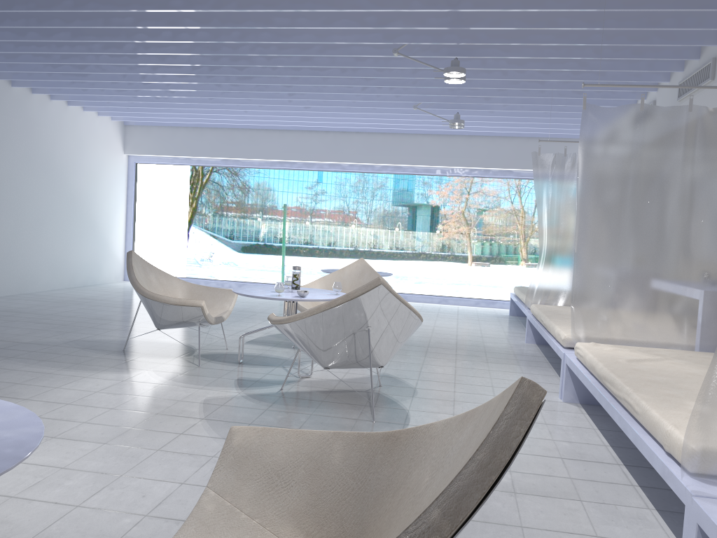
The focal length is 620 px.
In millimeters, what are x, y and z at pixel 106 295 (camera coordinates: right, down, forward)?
(-3235, 337, 7980)

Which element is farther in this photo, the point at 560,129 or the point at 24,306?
the point at 560,129

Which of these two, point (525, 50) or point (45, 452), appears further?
point (525, 50)

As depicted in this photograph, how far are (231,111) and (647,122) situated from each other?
5801 millimetres

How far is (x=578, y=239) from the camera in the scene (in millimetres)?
3874

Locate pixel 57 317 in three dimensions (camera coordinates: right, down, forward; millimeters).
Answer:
(-2911, 471, 6011)

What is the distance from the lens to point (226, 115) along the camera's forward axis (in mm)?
8660

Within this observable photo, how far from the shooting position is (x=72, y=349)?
4.62 m

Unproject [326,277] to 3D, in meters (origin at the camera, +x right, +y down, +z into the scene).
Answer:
(-0.29, 0.07, 5.60)

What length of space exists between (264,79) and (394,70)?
1429 millimetres

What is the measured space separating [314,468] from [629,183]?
309 cm

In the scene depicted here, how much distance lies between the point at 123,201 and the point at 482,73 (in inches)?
251

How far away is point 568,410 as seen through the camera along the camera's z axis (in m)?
3.70

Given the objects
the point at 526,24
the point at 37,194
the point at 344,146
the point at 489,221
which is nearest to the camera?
the point at 526,24

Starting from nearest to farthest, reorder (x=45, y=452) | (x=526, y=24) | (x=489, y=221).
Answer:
(x=45, y=452)
(x=526, y=24)
(x=489, y=221)

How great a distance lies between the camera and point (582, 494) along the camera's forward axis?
97.0 inches

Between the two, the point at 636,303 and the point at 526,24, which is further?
the point at 526,24

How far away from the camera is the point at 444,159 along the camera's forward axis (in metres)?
8.92

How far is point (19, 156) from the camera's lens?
24.5 feet

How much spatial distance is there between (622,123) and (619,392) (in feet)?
6.13

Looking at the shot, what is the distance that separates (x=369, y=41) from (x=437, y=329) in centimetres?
312

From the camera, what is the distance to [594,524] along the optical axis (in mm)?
2203

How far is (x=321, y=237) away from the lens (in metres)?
11.1
